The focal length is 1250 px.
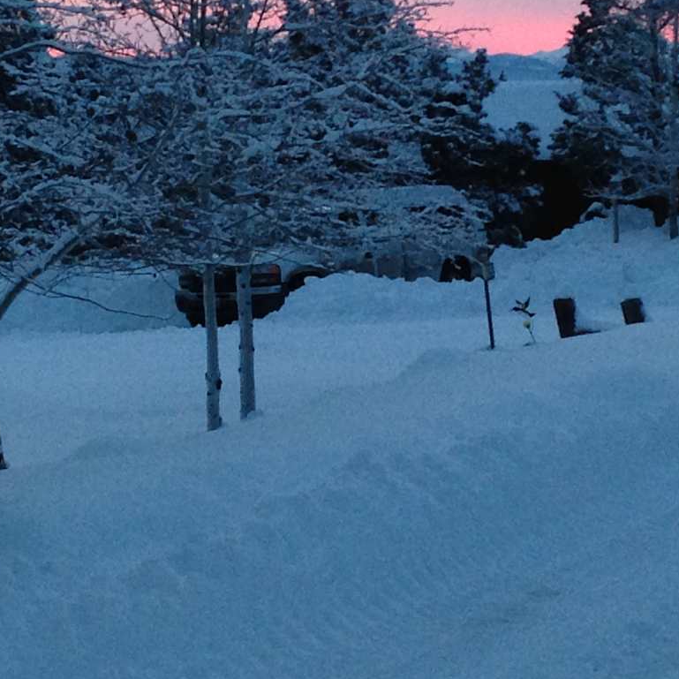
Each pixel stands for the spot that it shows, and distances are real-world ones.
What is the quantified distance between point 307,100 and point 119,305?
20.5m

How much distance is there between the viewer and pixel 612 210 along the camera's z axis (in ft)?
133

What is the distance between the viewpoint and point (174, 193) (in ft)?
31.0

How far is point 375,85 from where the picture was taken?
13.0 meters

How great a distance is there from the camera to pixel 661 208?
41.2m

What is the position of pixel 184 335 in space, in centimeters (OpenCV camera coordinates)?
(-285, -7, 2296)

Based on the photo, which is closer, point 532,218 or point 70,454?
point 70,454

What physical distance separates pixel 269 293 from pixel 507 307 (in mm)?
5776

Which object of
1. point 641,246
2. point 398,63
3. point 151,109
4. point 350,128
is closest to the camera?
point 151,109

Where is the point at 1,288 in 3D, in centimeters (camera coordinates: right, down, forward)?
(-785, -119, 2872)

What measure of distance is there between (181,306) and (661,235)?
17648mm

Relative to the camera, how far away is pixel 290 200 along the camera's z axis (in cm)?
1168

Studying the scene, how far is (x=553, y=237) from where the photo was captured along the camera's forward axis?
42.0 meters

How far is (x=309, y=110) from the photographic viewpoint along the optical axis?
1179 cm

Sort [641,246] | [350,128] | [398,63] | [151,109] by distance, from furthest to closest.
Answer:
[641,246] → [398,63] → [350,128] → [151,109]

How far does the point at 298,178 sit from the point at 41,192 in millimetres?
3498

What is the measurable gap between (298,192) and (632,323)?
24.5 ft

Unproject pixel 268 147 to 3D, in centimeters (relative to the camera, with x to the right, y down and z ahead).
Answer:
(-57, -156, 1011)

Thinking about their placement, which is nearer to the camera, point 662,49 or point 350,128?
point 350,128

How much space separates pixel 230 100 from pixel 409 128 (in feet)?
10.1

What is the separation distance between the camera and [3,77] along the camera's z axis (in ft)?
43.4

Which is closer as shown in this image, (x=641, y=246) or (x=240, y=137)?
(x=240, y=137)

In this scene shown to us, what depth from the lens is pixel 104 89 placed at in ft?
28.8
